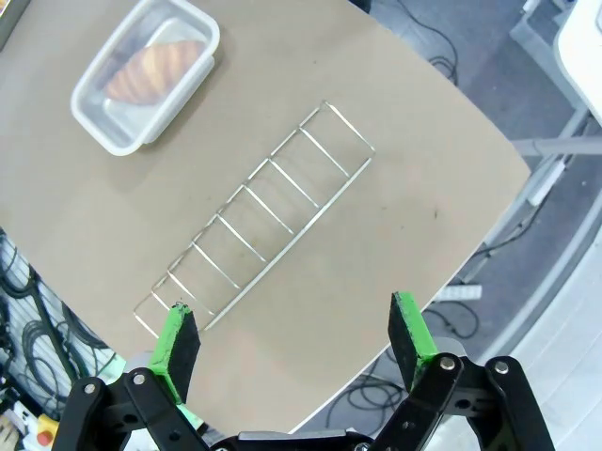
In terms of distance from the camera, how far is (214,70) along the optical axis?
404 mm

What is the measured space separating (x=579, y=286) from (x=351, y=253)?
1.544 meters

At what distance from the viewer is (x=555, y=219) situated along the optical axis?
1.311 meters

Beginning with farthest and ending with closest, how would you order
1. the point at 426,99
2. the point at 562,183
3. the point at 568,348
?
the point at 562,183 > the point at 568,348 > the point at 426,99

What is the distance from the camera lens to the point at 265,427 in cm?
44.9

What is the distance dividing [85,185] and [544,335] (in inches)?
71.08

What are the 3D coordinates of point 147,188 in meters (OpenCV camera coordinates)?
(-0.212, -0.058, 0.425)

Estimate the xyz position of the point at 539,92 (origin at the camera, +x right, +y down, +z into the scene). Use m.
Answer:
(1.063, -0.629, 1.200)

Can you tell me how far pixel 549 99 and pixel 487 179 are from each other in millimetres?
1312

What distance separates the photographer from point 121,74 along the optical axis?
410 mm

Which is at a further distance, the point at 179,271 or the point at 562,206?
the point at 562,206

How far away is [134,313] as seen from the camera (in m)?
0.444

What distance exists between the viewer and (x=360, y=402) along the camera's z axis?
135.2 centimetres

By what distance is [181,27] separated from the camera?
398mm

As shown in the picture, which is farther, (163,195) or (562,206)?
(562,206)

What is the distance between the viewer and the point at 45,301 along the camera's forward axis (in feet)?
2.192

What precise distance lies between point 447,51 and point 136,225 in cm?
135.2
